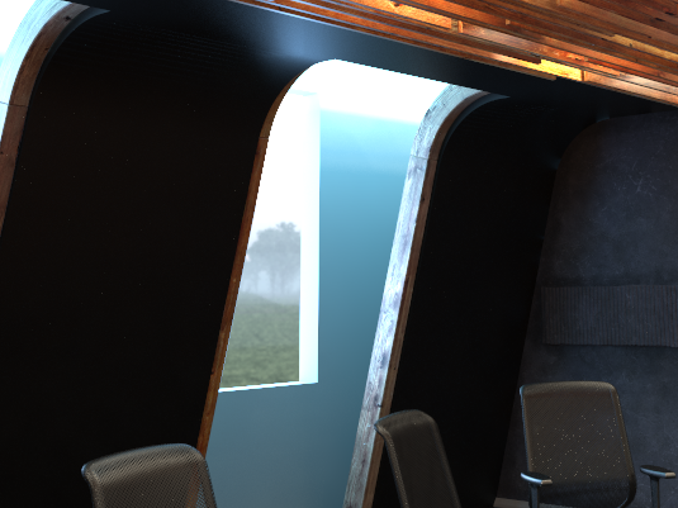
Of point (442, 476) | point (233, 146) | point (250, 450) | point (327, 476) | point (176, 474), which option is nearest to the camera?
point (176, 474)

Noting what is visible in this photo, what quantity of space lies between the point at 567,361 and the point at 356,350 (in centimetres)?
168

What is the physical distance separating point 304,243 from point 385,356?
1.25m

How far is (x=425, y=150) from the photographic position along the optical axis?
317 inches

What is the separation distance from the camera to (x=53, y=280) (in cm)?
609

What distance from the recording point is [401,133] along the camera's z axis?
9.64 m

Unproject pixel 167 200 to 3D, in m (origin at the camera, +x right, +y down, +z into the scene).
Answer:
(-0.97, -0.31, 6.47)

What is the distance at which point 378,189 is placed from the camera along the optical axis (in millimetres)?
9409

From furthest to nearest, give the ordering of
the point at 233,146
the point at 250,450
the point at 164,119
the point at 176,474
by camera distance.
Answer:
the point at 250,450 → the point at 233,146 → the point at 164,119 → the point at 176,474

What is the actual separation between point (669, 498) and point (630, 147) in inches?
102

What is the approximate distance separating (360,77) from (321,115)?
1.95 feet

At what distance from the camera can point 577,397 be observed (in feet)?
20.5

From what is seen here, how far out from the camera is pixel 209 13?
5317 mm

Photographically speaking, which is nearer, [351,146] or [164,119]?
[164,119]

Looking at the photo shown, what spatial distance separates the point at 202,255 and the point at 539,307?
3581 mm

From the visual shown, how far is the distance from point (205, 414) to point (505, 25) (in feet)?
10.7

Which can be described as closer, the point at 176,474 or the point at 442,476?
the point at 176,474

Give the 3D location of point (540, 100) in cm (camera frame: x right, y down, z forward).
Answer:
(144, -108, 785)

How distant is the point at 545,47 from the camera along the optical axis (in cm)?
570

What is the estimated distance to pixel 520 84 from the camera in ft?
23.5

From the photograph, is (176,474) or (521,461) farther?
(521,461)

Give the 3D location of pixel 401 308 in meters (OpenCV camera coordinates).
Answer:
(0.45, 0.38, 8.20)

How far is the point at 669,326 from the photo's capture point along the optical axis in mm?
8479
